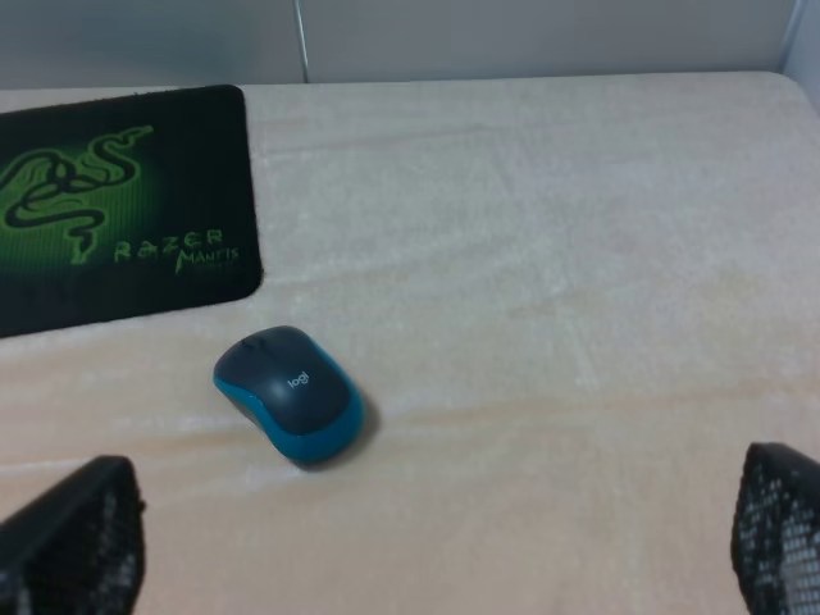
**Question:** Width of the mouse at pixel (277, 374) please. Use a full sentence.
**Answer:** Edge to edge, the mouse at pixel (277, 374) spans 2.1 inches.

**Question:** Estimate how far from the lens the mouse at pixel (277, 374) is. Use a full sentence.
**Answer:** The mouse at pixel (277, 374) has a depth from the camera of 15.8 inches.

